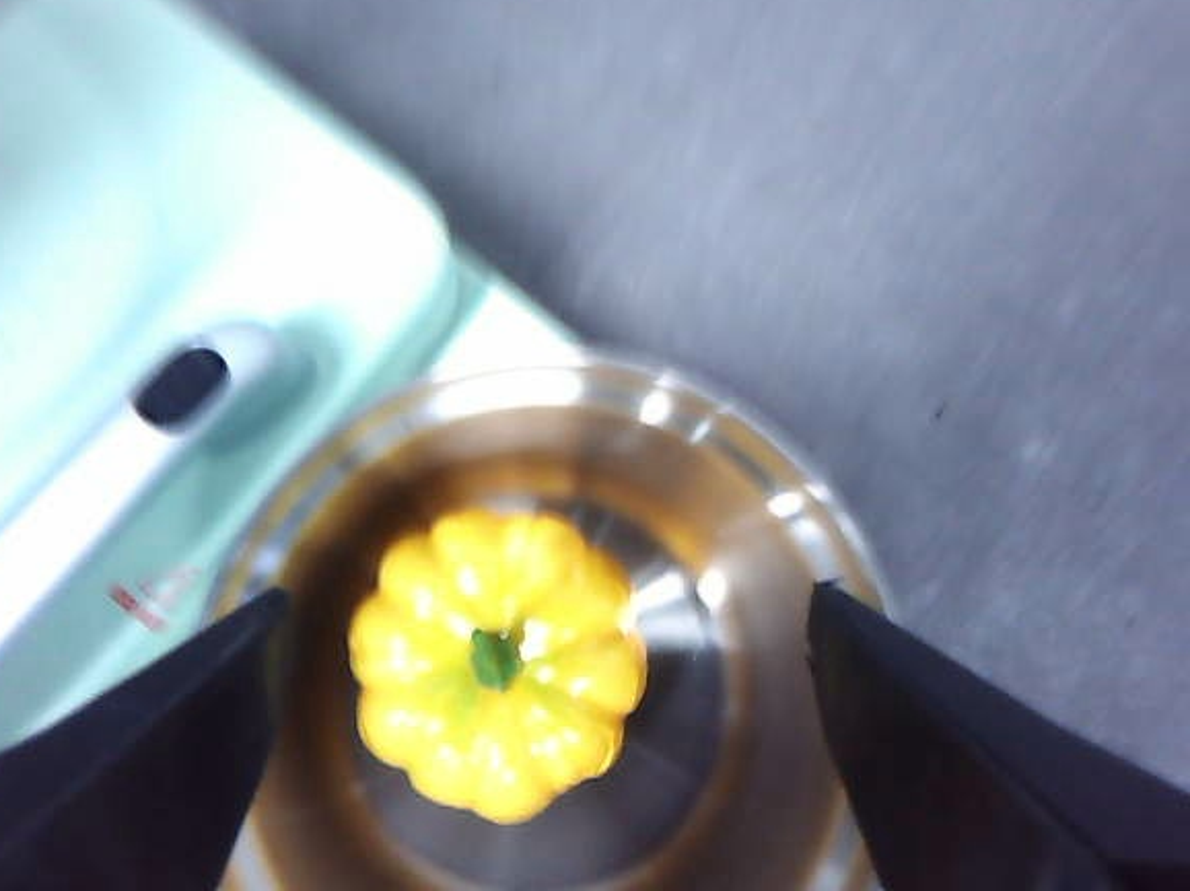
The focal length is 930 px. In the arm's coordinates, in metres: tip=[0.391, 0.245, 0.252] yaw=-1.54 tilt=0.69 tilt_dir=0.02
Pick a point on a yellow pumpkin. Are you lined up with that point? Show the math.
Yellow pumpkin: pixel (495, 663)
Where the gripper would land if it went straight down: (541, 656)
Offset right in the image ~ -0.012 m
Offset up in the image ~ -0.002 m
Image right, in the arm's axes = (cos(yaw), sin(yaw)) = (cos(-1.54), sin(-1.54)) = (0.031, -1.000)
Image up, in the arm's axes = (-sin(yaw), cos(yaw)) = (1.000, 0.031)
Move = offset right * image right + offset up * image up = -0.012 * (0.031, -1.000) + (-0.002) * (1.000, 0.031) = (-0.002, 0.012) m
New position = tip + move = (0.391, 0.245) + (-0.002, 0.012) = (0.389, 0.257) m
Distance to move = sqrt((-0.002)**2 + 0.012**2) = 0.012 m
Lined up (within 0.02 m)? 0.012 < 0.02, so yes
